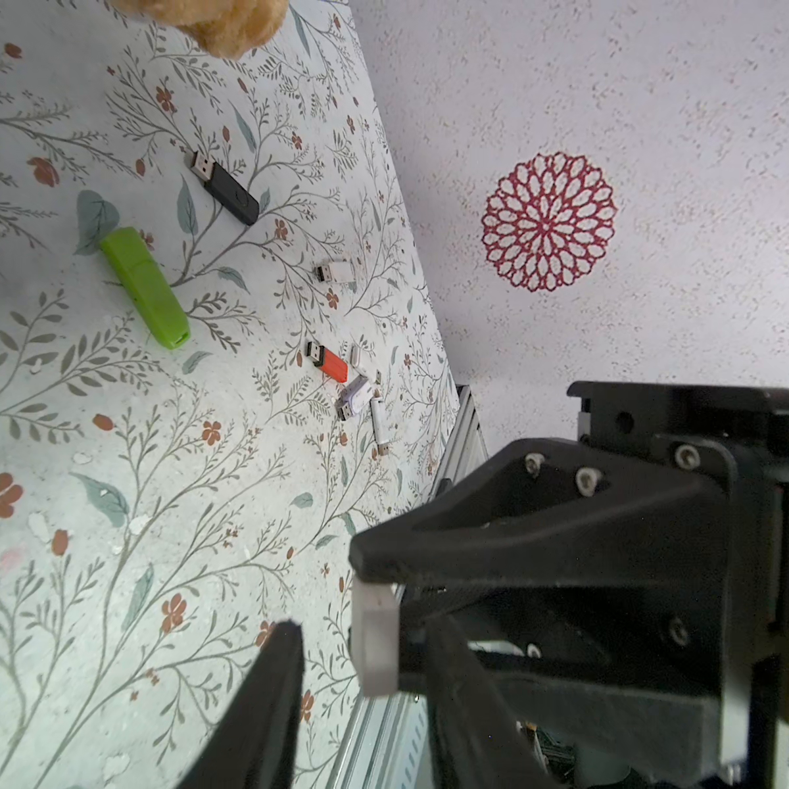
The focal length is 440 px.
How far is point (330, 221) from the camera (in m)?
0.42
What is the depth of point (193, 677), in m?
0.23
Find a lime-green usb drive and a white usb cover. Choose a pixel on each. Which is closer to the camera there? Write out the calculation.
Lime-green usb drive: pixel (127, 253), depth: about 22.5 cm
White usb cover: pixel (382, 642), depth: about 10.1 cm
Depths: 10.1 < 22.5
Closer to the camera: white usb cover
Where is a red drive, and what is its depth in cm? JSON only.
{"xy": [329, 363], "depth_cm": 37.6}
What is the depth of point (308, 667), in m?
0.31
